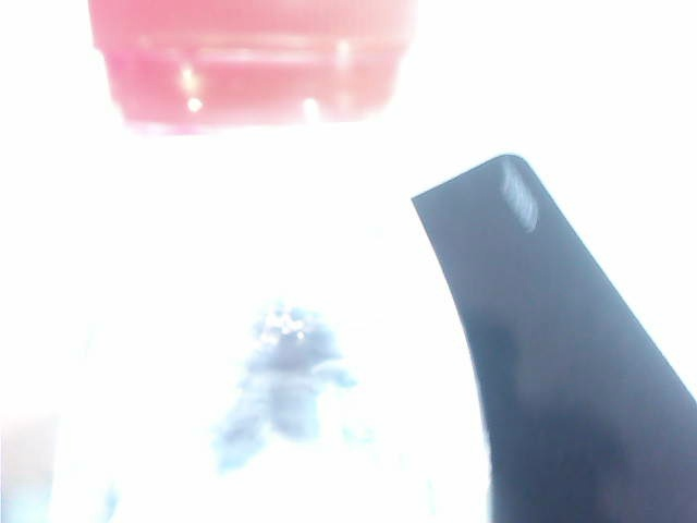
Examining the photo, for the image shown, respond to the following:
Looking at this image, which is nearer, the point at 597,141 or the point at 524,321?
the point at 524,321

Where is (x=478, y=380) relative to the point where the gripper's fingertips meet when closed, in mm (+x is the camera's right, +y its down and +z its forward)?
(78, 31, 182)

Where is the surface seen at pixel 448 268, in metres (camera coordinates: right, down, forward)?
(0.057, 0.005, 0.304)

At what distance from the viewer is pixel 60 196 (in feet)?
1.253

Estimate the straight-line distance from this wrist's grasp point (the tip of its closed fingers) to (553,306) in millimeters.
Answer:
225

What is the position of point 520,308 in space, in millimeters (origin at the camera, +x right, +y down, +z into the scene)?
(96, 28, 287)

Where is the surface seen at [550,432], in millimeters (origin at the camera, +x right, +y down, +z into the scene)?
(103, 90, 262)

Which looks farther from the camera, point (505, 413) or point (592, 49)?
point (592, 49)

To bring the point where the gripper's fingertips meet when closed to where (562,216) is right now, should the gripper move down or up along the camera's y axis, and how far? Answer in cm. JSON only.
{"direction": "up", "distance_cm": 6.4}

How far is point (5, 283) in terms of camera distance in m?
0.363

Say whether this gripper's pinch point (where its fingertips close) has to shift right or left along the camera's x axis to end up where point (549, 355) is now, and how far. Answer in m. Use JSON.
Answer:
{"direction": "right", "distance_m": 0.117}

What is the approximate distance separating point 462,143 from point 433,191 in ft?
0.133

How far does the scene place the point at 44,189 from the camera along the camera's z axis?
384mm

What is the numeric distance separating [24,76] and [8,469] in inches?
10.80

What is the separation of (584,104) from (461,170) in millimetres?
91

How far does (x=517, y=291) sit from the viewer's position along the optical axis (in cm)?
29.1

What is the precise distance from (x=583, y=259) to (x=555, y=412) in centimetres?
8.9

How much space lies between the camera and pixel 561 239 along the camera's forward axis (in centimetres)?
29.6

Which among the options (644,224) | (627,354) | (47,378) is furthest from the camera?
(47,378)

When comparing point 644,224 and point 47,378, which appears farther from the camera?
point 47,378

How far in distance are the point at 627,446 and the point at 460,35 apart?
11.29 inches

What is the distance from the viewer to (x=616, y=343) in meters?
0.270

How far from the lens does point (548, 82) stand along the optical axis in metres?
0.336

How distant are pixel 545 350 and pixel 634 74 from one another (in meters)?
0.195

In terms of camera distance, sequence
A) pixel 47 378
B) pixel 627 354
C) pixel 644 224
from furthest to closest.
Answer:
pixel 47 378 > pixel 644 224 > pixel 627 354

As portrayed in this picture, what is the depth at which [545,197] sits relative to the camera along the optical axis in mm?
307

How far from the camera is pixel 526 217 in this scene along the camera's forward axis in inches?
12.00
